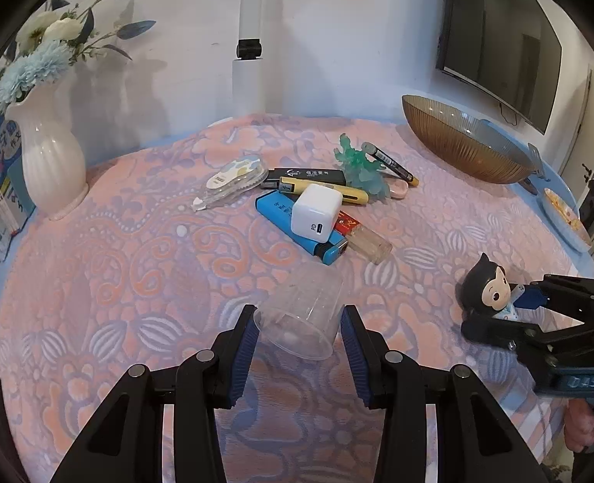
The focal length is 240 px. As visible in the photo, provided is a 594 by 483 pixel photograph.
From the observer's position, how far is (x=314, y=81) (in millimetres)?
367

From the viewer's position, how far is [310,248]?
0.537 feet

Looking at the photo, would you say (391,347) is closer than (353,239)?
Yes

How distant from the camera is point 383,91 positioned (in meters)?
0.42

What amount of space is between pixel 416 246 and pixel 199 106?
384 mm

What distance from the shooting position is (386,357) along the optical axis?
0.236ft

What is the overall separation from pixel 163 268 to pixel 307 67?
1.315 ft

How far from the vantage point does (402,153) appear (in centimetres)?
30.6

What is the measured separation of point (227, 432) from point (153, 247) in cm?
14.1

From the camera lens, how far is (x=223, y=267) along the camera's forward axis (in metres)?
0.15

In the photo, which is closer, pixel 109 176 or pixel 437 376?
pixel 437 376

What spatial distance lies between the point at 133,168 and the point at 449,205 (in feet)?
1.25

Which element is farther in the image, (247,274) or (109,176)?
(109,176)

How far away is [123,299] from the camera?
12.8cm

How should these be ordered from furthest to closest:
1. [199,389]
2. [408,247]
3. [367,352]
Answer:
1. [408,247]
2. [367,352]
3. [199,389]

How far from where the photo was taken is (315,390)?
0.341 ft

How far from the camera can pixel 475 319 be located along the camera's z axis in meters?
0.11

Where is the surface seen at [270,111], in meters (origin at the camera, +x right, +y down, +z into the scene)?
(-0.048, -0.237, 0.387)

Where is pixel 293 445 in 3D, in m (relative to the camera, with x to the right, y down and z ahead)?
(-0.002, 0.097, 0.083)

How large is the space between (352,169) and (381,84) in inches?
13.88

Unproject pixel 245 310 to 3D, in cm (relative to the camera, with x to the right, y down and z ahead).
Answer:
(-2.4, 3.2, 10.5)

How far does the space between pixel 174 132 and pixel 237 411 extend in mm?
417

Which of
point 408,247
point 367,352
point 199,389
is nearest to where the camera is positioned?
point 199,389
